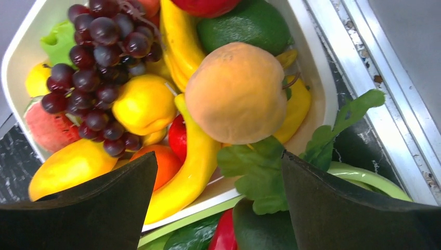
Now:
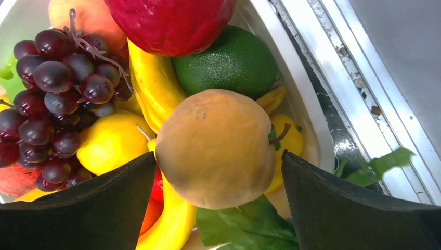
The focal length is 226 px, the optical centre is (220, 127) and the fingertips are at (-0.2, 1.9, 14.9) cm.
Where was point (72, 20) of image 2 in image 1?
out of view
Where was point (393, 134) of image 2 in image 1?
[393, 101]
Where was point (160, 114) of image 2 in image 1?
[186, 73]
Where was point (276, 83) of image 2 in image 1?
[288, 47]
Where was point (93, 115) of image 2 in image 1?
[128, 74]
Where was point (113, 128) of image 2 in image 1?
[145, 85]
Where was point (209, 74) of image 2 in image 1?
[231, 36]
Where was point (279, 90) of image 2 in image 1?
[291, 52]
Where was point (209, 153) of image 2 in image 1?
[235, 85]
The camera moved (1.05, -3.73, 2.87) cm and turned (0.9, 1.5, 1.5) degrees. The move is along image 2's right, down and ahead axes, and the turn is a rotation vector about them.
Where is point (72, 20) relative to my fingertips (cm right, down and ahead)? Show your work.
Match in image 1: out of view, so can't triangulate
Estimated depth ≈ 16.1 cm
Right of the camera ≈ -10.8 cm
Down from the camera ≈ -7.7 cm
Offset = (right, down, depth) − fingertips = (-10.8, -7.7, 16.1) − (-0.2, 1.9, 14.9) = (-10.6, -9.6, 1.2) cm
Between the fingers? no
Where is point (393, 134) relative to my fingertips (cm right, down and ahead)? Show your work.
Match in image 1: (393, 101)
Lens distortion: small
Without the rotation = (393, 101) rotated by (-0.9, -1.5, -1.5) degrees = (383, 101)
Parallax in y = 101 − 134 = -33 px
Pixels from centre = 101 − 127 = -26 px
Depth = (focal length × move down − pixels from centre × move ahead) ÷ parallax = (226 × (-3.73) − (-26) × 2.87) ÷ (-33) = (-842.98 − (-74.62)) ÷ (-33) = -768.36 ÷ (-33) = 23.3 cm
Right of the camera ≈ 18.1 cm
Down from the camera ≈ 0.8 cm
Offset = (right, down, depth) − fingertips = (18.1, 0.8, 23.3) − (-0.2, 1.9, 14.9) = (18.3, -1.1, 8.4) cm
Between the fingers? no
